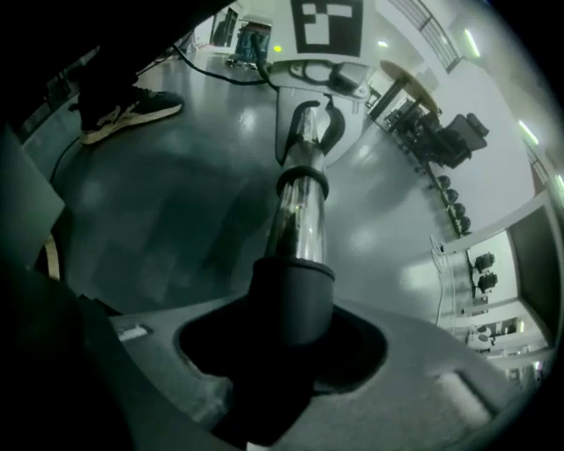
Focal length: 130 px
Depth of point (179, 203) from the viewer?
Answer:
16.6 cm from the camera.
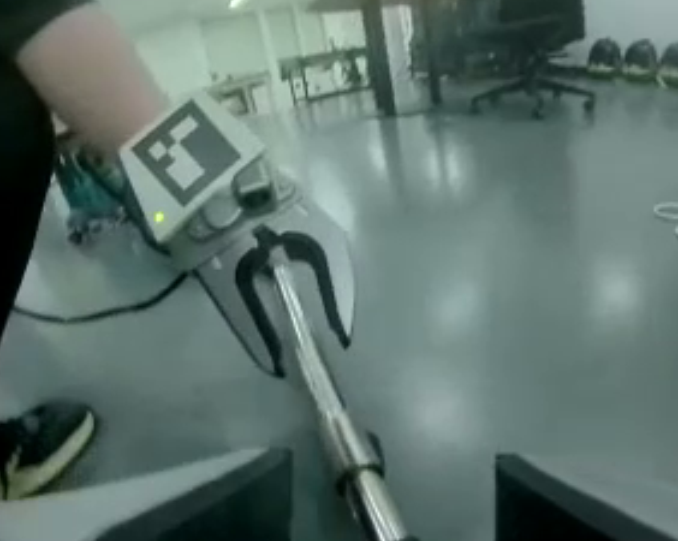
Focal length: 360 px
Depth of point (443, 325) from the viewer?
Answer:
49.5 cm from the camera.
